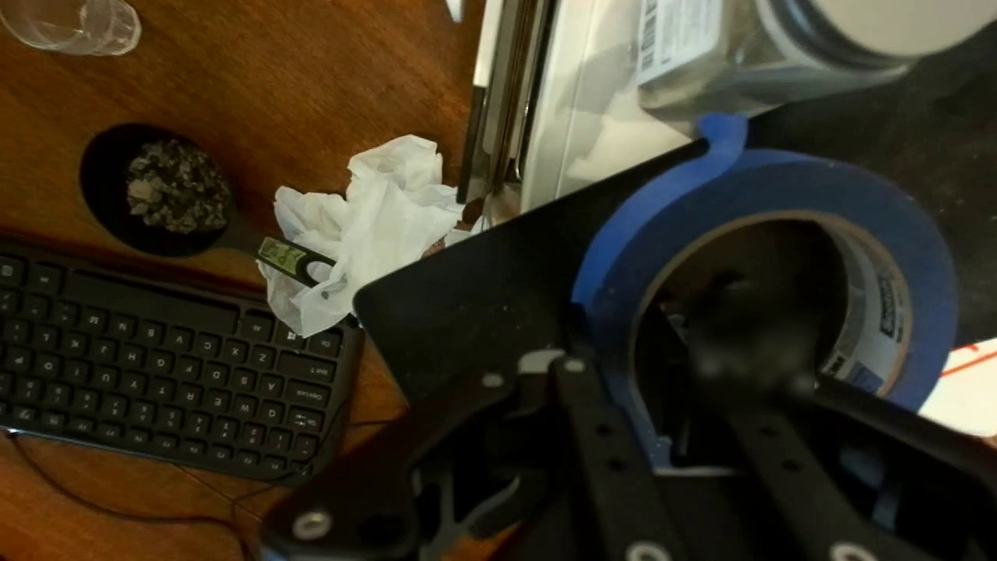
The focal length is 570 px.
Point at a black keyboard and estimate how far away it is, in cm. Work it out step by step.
Location: (157, 371)
Edge pixels: (145, 456), (183, 285)
Size in the image = √((183 − 145)² + (456 − 285)²) = 175 px
True size ≈ 12.7 cm
Depth = focal length × true size ÷ size in the image = 570 × 12.7 ÷ 175 = 41.4 cm
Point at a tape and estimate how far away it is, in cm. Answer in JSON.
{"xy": [738, 188], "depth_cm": 14.0}
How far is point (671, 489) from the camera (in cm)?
9.2
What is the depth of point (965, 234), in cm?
18.9
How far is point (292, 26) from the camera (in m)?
0.379
